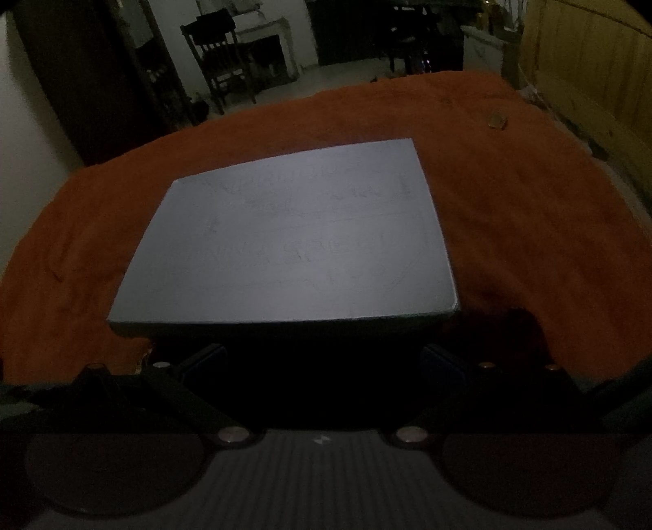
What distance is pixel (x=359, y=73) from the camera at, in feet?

Roughly 7.7 ft.

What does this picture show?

A flat grey box lies on an orange cloth in a dim room, with the dark gripper in the foreground and a chair in the background.

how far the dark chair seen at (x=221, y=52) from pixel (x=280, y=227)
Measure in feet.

Roughly 9.1 ft.

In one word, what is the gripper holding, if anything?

Nothing

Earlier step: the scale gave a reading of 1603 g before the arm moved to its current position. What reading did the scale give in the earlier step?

1603 g

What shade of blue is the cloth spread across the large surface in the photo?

The cloth isn't blue; it is orange.

